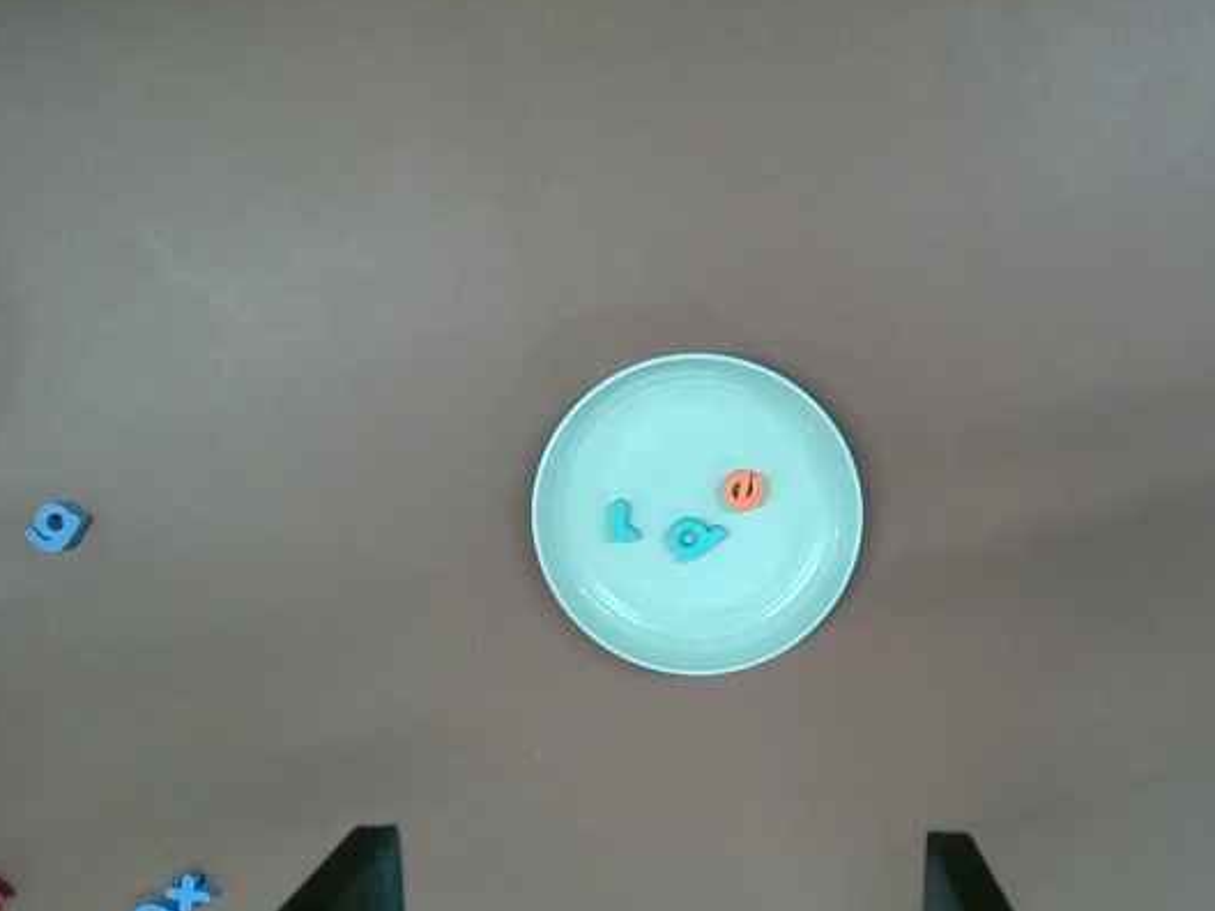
The real width of the blue plate is roughly 20cm.
